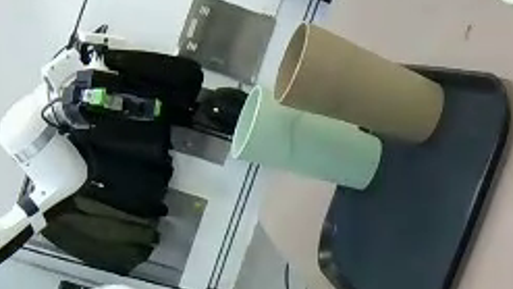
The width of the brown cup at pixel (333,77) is 7 cm.
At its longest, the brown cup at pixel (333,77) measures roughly 17 cm.
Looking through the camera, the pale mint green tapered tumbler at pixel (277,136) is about 81 cm away.
